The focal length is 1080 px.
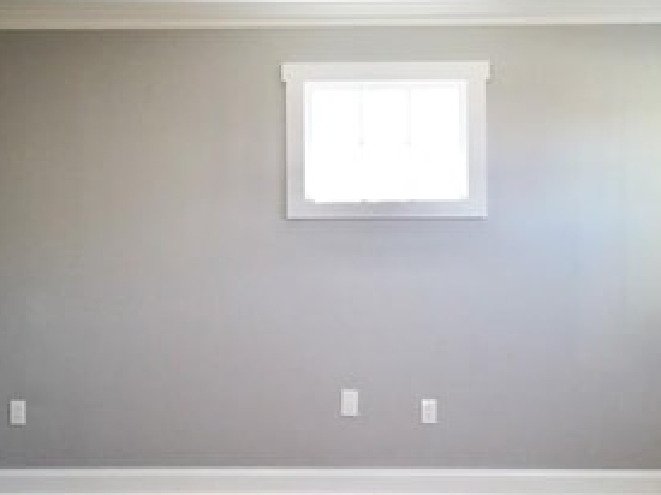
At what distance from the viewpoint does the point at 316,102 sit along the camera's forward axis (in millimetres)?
5254

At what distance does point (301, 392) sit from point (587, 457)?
1426mm

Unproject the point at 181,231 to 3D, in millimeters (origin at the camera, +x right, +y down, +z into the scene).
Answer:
(-719, -75, 5280)

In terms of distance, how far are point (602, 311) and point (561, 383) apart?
15.8 inches

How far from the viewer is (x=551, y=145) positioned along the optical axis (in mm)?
5140

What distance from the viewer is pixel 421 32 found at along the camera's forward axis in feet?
17.0

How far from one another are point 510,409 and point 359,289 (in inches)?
37.0

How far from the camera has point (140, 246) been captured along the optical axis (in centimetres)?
529

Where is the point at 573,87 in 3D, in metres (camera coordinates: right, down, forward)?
(1.15, -0.76, 5.12)

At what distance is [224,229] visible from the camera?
5269mm

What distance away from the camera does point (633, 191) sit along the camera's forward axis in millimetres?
5109

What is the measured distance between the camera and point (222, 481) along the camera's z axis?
17.4 feet

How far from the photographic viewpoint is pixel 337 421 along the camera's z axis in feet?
17.3

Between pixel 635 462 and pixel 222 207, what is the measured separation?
235cm

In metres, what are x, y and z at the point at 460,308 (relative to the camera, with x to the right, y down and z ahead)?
(0.63, 0.30, 5.22)

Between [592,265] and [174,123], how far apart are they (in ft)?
6.95

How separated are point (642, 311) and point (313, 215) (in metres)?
1.64

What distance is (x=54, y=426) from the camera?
5351 mm
